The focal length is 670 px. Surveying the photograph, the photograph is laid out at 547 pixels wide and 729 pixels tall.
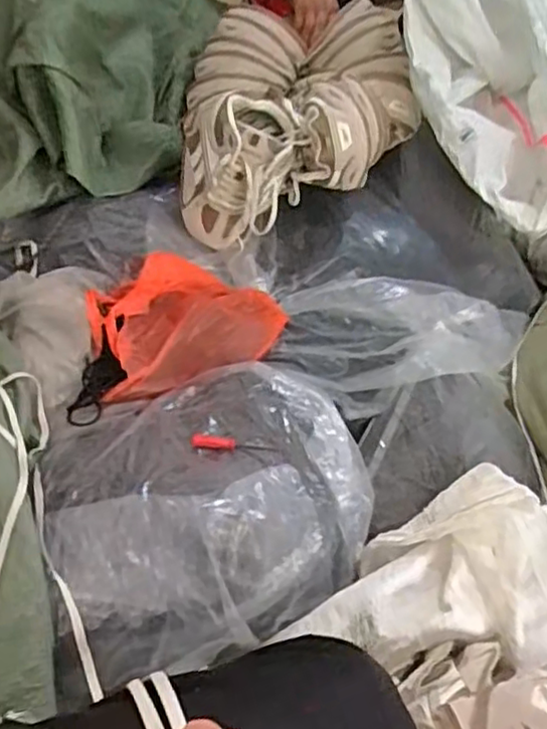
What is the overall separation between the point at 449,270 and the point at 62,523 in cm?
73.7

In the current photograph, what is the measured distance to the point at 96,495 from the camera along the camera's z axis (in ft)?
2.295

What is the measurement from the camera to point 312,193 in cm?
106.7

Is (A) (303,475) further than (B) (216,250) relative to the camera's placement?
No

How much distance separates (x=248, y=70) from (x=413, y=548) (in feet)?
2.629

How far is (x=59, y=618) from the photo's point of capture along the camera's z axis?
0.643 metres

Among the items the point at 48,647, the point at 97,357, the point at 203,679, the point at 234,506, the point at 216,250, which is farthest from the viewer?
the point at 216,250

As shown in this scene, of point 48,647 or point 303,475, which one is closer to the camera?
point 48,647

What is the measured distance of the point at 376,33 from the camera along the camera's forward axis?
1.110m

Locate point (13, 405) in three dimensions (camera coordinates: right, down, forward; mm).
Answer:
(-307, 48, 798)

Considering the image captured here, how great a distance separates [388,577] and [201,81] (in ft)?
2.698

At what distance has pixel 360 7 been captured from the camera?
1159 mm

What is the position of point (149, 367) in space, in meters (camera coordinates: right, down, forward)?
(-0.162, 0.004, 0.880)

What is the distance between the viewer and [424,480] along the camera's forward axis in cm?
85.0

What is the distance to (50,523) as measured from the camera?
26.91 inches

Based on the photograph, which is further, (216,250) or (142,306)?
(216,250)

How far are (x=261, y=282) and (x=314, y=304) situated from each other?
86mm

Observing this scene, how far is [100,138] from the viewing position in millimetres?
1042

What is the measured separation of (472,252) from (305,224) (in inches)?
11.47

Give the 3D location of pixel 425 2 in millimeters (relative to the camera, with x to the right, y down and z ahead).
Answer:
(247, -586, 1068)

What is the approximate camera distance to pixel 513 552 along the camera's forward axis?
0.735m

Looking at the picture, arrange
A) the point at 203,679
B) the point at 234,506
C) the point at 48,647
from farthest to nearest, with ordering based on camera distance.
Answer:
the point at 234,506 > the point at 48,647 > the point at 203,679

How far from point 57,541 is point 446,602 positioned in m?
0.406
